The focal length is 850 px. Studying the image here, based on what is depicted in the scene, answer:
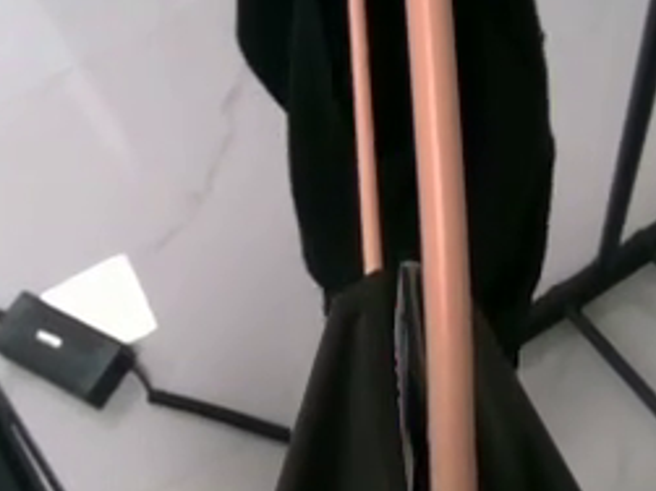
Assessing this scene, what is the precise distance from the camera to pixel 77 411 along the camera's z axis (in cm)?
118.6

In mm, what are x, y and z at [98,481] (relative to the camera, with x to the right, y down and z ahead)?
(-314, 324, 1129)

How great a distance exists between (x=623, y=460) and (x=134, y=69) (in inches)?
40.70

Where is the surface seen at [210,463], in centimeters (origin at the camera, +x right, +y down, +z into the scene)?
(-15.8, 29.3, 111.5)

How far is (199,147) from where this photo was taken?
140.4cm

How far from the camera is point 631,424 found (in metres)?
1.060

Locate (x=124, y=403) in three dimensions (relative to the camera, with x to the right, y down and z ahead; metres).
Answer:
(-0.288, 0.224, 1.179)

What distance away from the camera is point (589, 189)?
124.4cm

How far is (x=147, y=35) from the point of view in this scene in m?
1.549

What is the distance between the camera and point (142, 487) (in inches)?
43.84

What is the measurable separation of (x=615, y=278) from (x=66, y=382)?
2.530 ft

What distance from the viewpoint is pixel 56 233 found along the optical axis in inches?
53.37

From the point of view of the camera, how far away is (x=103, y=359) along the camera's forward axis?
3.827 feet

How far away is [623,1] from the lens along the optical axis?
140.7cm
